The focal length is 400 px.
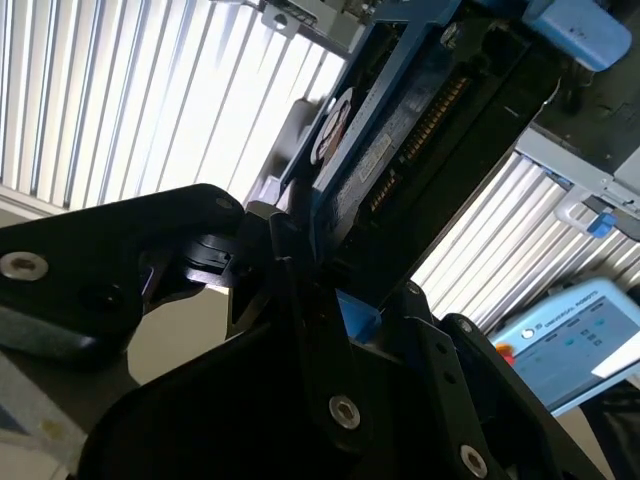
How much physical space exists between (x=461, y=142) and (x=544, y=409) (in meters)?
0.069

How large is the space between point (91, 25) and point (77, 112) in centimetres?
9.7

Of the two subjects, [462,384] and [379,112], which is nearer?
[462,384]

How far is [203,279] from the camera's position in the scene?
0.353 feet

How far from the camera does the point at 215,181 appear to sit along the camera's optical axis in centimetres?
48.6

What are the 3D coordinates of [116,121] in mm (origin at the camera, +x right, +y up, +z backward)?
(-231, 133, -450)

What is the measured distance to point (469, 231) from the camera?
51.0 centimetres

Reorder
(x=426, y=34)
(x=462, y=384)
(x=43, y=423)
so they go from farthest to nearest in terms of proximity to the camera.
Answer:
1. (x=426, y=34)
2. (x=462, y=384)
3. (x=43, y=423)

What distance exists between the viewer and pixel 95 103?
44.0 centimetres

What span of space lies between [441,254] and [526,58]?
1.514 feet

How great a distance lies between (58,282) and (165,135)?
431 millimetres

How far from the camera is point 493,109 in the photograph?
0.094m

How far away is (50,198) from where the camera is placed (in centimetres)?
50.8

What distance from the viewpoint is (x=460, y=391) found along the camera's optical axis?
8.5 cm

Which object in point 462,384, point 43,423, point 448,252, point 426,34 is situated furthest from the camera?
point 448,252

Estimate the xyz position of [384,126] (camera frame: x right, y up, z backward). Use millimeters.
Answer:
(20, 33, -119)

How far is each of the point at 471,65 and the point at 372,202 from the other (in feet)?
0.134

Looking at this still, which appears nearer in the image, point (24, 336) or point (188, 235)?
point (24, 336)

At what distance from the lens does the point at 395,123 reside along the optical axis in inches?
4.42

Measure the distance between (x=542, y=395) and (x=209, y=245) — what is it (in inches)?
27.26

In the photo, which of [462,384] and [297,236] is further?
[297,236]

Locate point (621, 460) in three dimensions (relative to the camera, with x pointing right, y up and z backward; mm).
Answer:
(690, -506, -894)

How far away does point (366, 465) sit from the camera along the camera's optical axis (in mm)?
67
